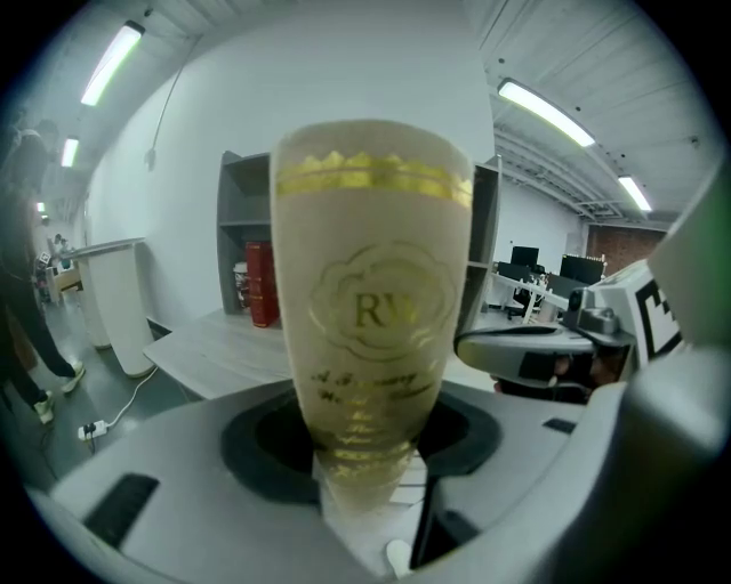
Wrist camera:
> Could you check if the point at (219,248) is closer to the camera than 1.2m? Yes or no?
Yes
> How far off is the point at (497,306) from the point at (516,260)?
About 1.010m, straight-line.
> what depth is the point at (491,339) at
Approximately 0.112m.
